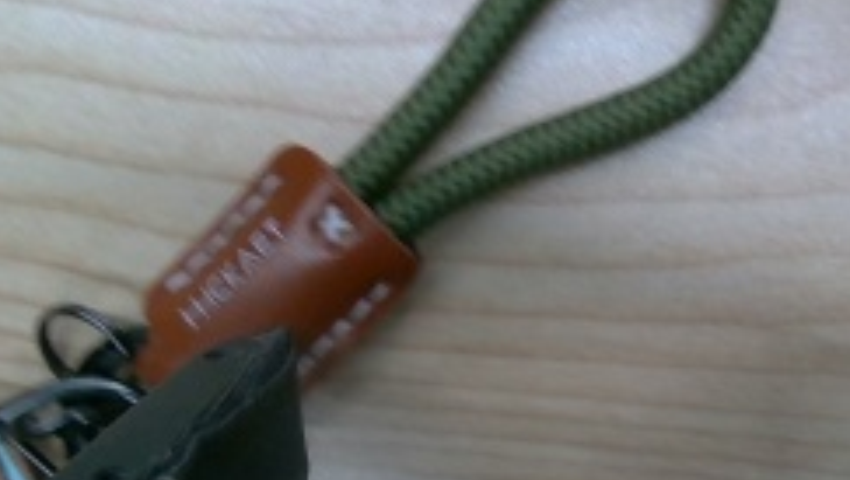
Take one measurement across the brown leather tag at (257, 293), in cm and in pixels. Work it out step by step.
Actual span ≈ 2.3 cm
Edges: (200, 239), (324, 357)
Span in the image = √((324 − 200)² + (357 − 239)²) = 171 px
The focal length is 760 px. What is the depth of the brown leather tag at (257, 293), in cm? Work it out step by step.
Distance from the camera = focal length × actual span ÷ span in the image = 760 × 2.3 ÷ 171 = 10.2 cm
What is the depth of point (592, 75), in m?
0.109
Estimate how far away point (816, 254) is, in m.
0.115
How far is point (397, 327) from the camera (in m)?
0.113
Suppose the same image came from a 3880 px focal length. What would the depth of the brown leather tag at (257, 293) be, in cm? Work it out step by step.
Distance from the camera = focal length × actual span ÷ span in the image = 3880 × 2.3 ÷ 171 = 52.2 cm
